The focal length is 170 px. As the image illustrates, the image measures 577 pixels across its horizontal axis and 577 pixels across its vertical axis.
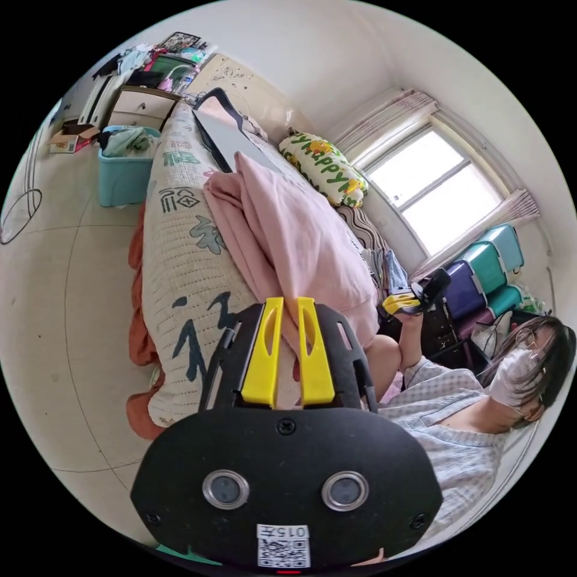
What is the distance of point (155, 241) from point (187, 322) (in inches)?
5.78

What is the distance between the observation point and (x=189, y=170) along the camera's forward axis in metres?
0.284

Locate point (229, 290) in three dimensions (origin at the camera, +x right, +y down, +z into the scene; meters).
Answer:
(-0.078, -0.005, 0.202)

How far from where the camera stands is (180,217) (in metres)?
0.220

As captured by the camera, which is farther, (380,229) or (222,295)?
(380,229)

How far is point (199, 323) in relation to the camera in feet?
0.566

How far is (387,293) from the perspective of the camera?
38.81 inches

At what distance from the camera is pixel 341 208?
177.6 cm

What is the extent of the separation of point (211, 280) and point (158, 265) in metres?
0.085

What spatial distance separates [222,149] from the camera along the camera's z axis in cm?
42.6

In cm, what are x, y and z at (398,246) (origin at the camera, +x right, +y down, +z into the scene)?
(132.2, -59.4, 179.8)

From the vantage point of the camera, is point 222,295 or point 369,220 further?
point 369,220

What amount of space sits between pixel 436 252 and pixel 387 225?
29.91 inches

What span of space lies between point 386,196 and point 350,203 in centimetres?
69.0

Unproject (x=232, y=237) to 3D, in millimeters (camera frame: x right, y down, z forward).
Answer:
(-86, -82, 228)

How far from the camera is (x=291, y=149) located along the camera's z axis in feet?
5.041

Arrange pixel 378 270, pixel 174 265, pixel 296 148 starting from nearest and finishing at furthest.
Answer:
1. pixel 174 265
2. pixel 378 270
3. pixel 296 148

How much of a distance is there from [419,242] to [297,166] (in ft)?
5.653

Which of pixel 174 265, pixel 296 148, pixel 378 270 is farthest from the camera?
pixel 296 148

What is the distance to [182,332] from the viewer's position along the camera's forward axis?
0.165 meters

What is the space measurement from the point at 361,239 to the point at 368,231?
133mm

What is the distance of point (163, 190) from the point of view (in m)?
0.231

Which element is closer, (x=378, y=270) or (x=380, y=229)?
(x=378, y=270)
